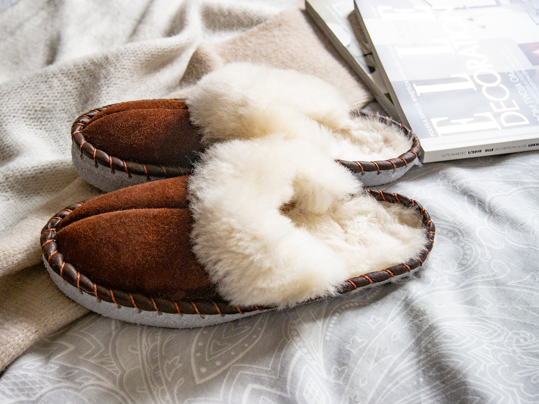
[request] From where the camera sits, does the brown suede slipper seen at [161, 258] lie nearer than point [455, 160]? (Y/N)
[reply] Y
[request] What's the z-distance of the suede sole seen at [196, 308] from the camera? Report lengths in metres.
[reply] 0.307 metres
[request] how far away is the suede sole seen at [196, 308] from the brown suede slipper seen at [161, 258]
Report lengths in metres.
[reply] 0.038 metres
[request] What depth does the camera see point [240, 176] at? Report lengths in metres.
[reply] 0.324 metres
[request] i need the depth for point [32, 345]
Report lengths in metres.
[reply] 0.317 metres
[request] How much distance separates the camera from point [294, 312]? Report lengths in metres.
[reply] 0.327 metres
